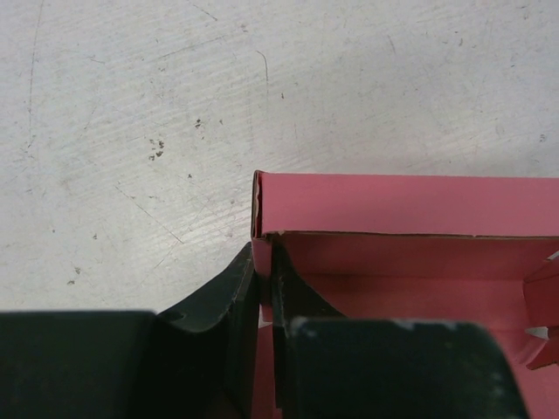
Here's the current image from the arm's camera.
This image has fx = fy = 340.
Of point column 475, row 45 and point column 450, row 182, the one sitting further away is point column 475, row 45.
The depth of point column 471, row 262 is 0.149 m.
Along the camera's viewing axis, point column 503, row 196 is 0.099 m out.
Between point column 217, row 109 and point column 104, row 367, the one more in the foreground is point column 104, row 367.
